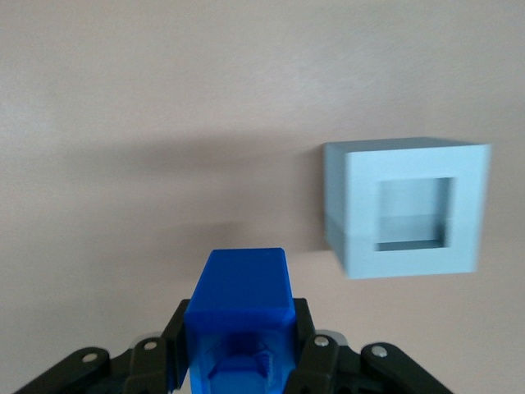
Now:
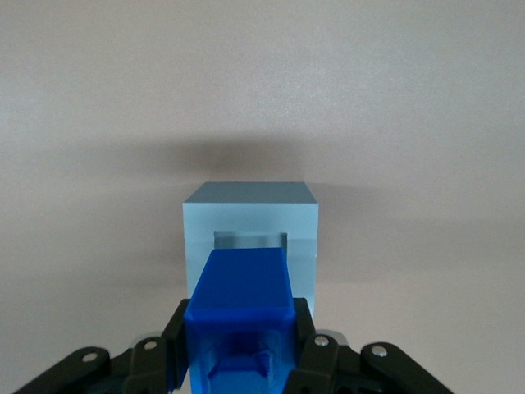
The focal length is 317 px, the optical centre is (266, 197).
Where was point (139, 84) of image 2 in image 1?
[258, 43]
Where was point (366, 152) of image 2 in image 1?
[491, 101]
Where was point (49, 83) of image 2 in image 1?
[164, 47]
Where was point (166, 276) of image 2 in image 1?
[283, 244]
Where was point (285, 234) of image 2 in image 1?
[450, 180]
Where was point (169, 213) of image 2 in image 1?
[287, 177]
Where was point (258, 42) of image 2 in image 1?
out of view
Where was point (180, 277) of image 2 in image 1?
[297, 245]
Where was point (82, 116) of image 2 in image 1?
[198, 80]
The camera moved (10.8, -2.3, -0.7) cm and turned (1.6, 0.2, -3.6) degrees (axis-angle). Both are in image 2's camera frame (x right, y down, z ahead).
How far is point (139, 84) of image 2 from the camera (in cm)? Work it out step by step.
Same point in image 1: (258, 43)
Lens distortion: small
With the camera's turn undone = (258, 43) rotated by (-1.6, -0.2, 3.6) degrees = (266, 54)
Parallax in x = 266 − 139 = 127 px
Pixels from centre = 266 − 266 = 0 px
Depth = (focal length × move right − pixels from centre × move ahead) / parallax = (317 × 10.8 − 0 × (-0.7)) / 127 = (3423.6 − 0) / 127 = 3423.6 / 127 = 27.0 cm
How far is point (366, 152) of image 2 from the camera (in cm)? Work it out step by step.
Same point in image 1: (491, 101)
Lens distortion: small
With the camera's turn undone = (491, 101) rotated by (-1.6, -0.2, 3.6) degrees = (493, 125)
Parallax in x = 493 − 366 = 127 px
Pixels from centre = 493 − 266 = 227 px
Depth = (focal length × move right − pixels from centre × move ahead) / parallax = (317 × 10.8 − 227 × (-0.7)) / 127 = (3423.6 − (-158.9)) / 127 = 3582.5 / 127 = 28.2 cm
